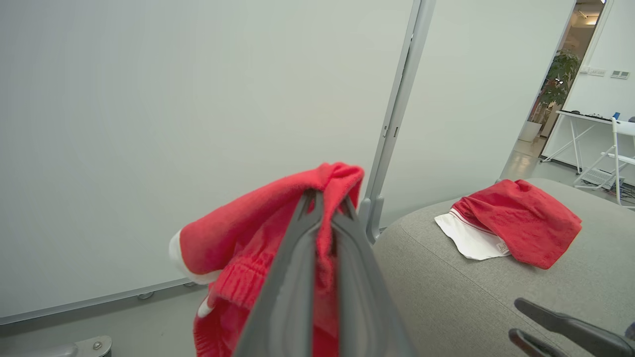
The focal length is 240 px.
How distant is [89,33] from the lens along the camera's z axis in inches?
13.74

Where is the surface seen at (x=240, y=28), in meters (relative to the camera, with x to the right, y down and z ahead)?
(-0.146, -0.269, 0.452)

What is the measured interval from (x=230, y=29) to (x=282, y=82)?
143mm

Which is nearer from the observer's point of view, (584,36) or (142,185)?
(142,185)

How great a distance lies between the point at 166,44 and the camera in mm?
406

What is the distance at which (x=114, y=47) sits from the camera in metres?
0.373

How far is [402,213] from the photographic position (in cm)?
102.6

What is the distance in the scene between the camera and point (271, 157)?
60.7cm

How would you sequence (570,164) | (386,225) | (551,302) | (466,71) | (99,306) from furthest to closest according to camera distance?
(570,164) → (386,225) → (466,71) → (99,306) → (551,302)

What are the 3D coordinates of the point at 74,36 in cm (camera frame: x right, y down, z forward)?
(-36.9, -20.2, 34.2)

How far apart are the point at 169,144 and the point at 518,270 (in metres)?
0.701

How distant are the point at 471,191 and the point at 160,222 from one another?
1382 millimetres

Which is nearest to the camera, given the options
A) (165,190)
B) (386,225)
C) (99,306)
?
(165,190)

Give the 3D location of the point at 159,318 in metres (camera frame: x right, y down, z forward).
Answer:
(-0.393, 0.368, 0.578)

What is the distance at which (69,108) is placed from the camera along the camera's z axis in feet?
1.234

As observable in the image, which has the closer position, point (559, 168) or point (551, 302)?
point (551, 302)

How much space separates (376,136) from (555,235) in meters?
0.481

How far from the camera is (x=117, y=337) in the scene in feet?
1.695

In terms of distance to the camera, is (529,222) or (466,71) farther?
(466,71)

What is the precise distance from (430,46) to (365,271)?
2.742ft

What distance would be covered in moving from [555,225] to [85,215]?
2.875 ft

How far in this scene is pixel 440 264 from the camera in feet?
1.529

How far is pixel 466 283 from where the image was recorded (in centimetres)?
42.6
